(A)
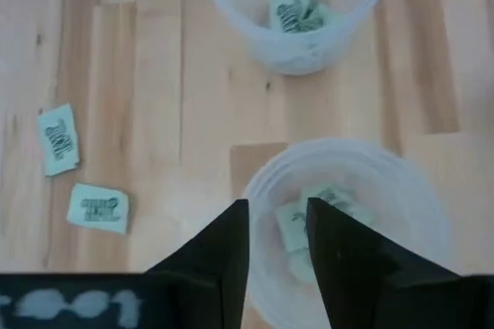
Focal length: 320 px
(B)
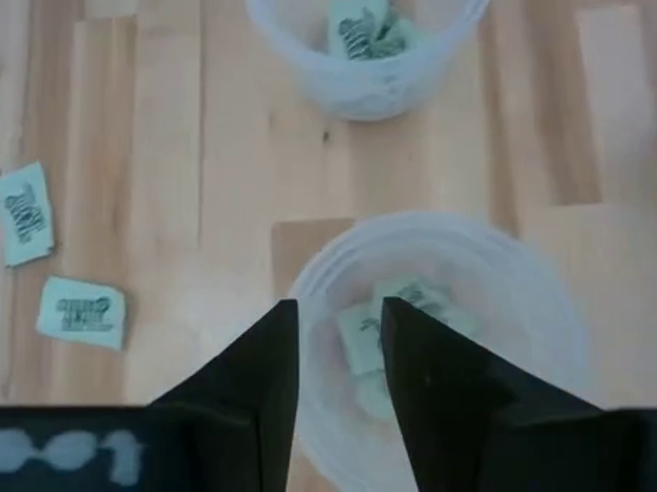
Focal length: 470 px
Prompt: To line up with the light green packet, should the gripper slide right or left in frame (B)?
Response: Left

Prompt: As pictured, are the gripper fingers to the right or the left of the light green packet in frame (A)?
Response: Right

